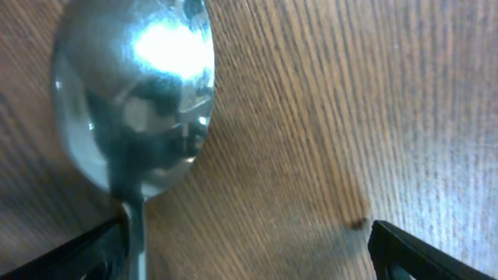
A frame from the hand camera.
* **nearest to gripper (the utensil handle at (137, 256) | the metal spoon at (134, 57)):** the utensil handle
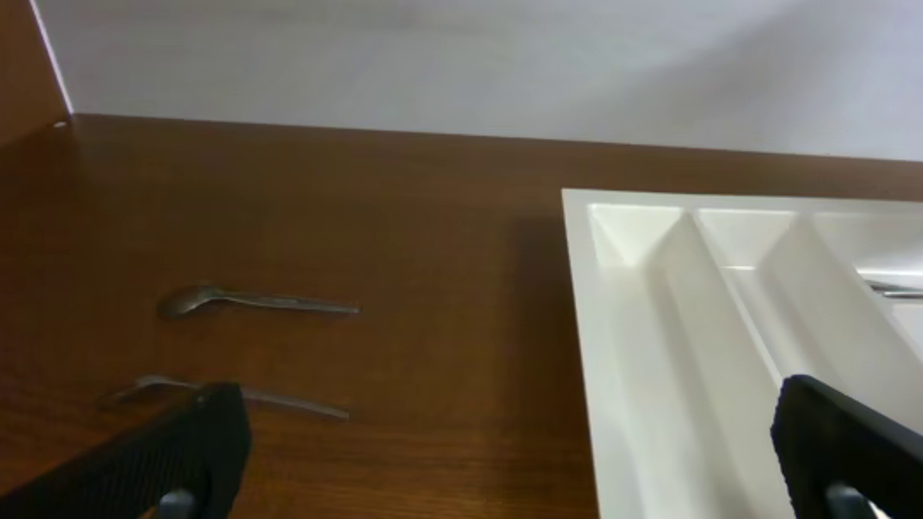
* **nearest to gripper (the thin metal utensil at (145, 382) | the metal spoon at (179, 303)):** the thin metal utensil
